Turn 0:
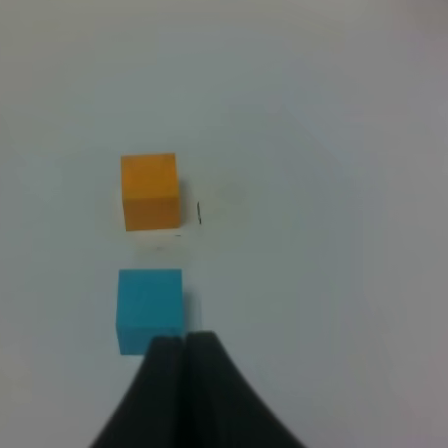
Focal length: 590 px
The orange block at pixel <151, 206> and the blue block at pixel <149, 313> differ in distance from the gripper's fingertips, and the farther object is the orange block.
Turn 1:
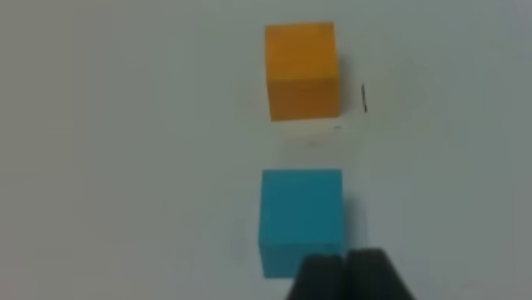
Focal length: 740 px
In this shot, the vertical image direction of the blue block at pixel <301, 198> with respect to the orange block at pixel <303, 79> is down.
